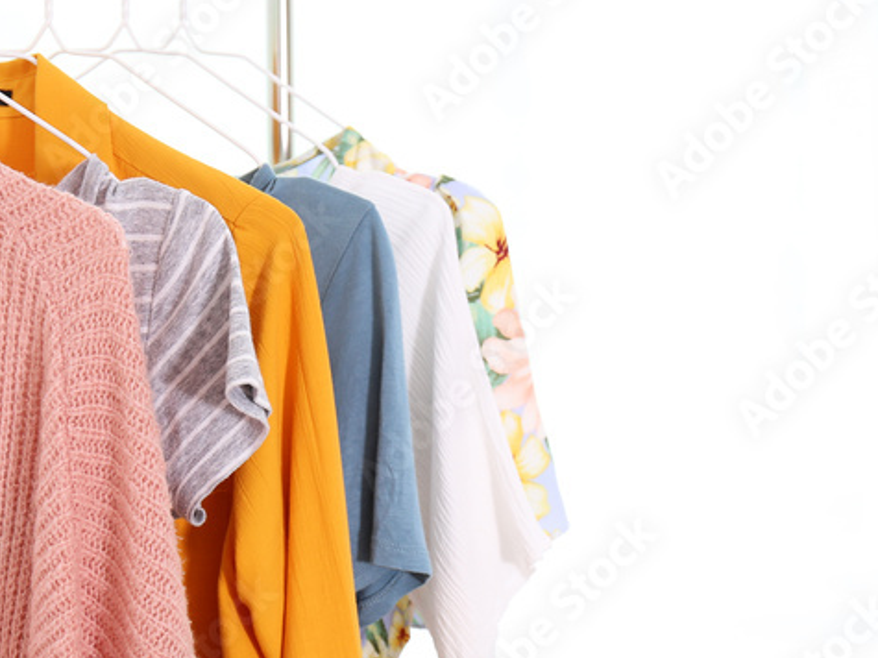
| closer to camera (the surface at [658, 359] vs the floral print top) | the floral print top |
| the surface at [73, 134] or the surface at [633, 499] farther away | the surface at [633, 499] |
| proximity winner the blue shirt vs the surface at [642, 30] | the blue shirt |
| sensor-to-grey striped t-shirt distance | 146 cm |
